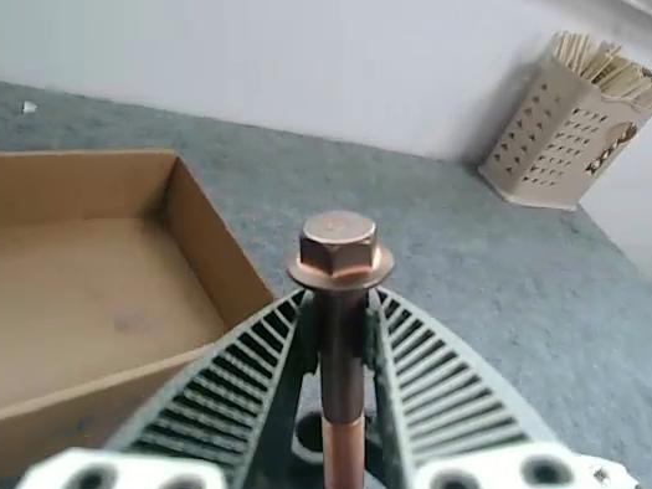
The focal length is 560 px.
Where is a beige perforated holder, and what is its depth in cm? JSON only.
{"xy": [568, 132], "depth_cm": 59.0}
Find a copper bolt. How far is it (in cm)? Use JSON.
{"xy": [340, 261], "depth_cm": 11.2}
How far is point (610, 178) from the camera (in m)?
0.767
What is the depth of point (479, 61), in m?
0.578
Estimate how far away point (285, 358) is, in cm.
10.6
